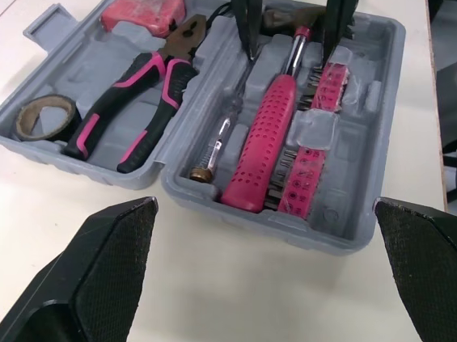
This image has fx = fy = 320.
A gripper closing on the tape roll needs an opening of about 1.7 inches.
The z-distance from the camera to the tool case at (87, 57) is 10.0 inches.
The distance from the camera to the tape roll is 8.7 inches.
From the lens, the pliers at (168, 64) is about 9.1 inches away.
